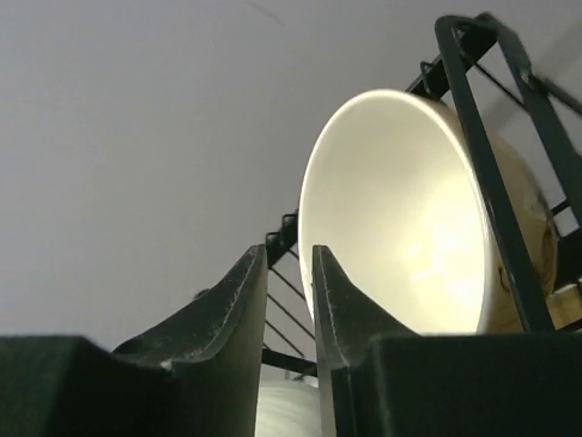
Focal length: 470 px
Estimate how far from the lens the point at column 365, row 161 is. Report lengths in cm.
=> 21.1 cm
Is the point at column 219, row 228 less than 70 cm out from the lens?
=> yes
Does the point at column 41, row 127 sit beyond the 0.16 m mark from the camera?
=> yes
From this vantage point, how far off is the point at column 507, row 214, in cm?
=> 11.3 cm
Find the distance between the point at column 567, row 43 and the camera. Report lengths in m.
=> 0.264 m
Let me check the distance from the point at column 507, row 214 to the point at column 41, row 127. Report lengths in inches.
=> 13.9 in
